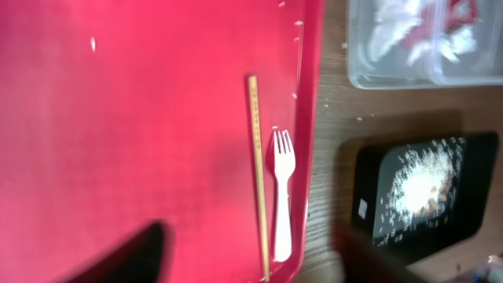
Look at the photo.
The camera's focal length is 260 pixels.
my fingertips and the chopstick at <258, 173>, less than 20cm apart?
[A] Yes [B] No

A

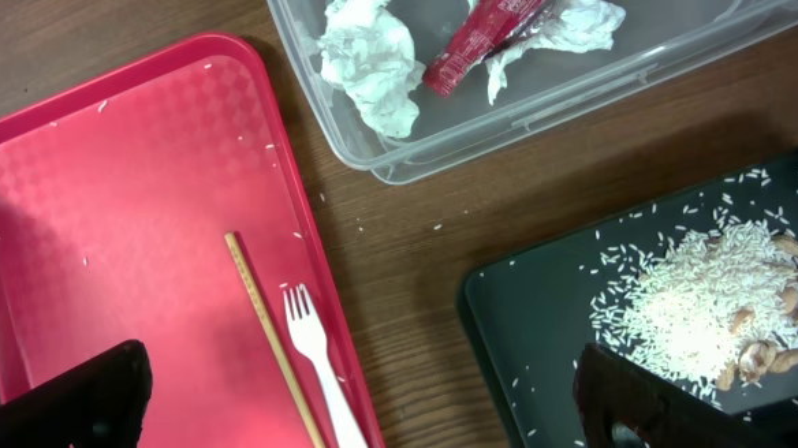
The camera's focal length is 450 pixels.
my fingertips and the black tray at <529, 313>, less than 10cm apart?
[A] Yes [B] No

B

